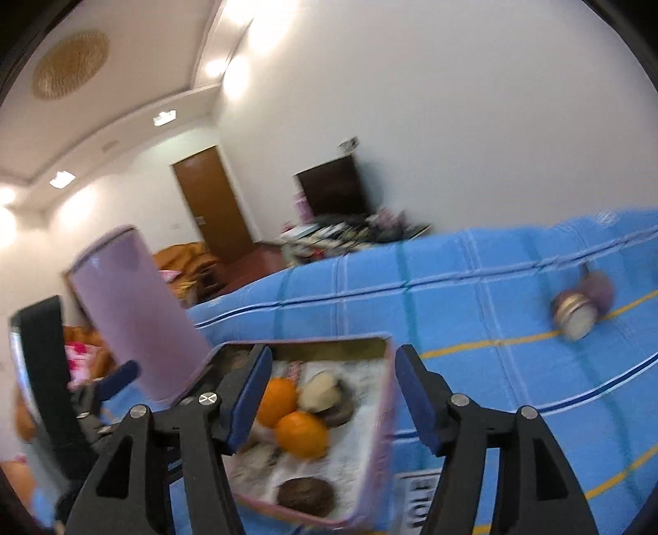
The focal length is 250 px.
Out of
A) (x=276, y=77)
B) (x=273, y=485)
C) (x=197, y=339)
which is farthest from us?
(x=276, y=77)

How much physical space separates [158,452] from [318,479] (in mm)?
107

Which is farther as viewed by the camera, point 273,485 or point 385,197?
point 385,197

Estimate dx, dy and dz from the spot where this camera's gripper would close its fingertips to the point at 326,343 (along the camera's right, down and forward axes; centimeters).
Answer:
(-0.6, 1.7, 9.4)

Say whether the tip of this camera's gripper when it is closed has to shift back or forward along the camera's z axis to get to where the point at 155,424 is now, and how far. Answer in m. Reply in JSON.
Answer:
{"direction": "back", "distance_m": 0.065}

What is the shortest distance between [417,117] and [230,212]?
370.8 cm

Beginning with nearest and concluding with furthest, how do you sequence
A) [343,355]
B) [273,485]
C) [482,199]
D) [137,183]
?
1. [273,485]
2. [343,355]
3. [482,199]
4. [137,183]

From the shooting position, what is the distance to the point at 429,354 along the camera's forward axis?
0.707 ft

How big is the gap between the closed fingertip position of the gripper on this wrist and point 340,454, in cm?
9.6

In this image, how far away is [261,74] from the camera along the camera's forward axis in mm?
1835

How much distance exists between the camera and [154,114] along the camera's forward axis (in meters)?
2.332

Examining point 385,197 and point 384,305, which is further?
point 385,197

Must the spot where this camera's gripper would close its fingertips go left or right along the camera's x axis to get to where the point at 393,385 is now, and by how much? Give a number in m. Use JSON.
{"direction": "right", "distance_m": 0.040}

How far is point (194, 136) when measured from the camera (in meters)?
3.372

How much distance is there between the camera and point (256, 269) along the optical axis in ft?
11.325

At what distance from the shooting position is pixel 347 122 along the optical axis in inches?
59.47

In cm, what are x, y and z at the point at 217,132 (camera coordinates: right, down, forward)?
(-199.5, -262.8, 349.9)

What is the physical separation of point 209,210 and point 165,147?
1.466 m

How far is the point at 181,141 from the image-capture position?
326.5 cm

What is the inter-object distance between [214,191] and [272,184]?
5.383ft

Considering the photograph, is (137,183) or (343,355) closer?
(343,355)

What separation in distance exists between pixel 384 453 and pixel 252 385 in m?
0.090

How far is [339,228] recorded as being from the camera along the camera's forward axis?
185.3 cm

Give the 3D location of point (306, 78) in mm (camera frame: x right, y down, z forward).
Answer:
(-207, -1623, 1504)

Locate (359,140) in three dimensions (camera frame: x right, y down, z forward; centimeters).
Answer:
(18.7, -98.5, 152.9)

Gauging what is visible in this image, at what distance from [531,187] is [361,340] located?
3.977 feet

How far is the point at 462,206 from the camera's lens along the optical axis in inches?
48.38
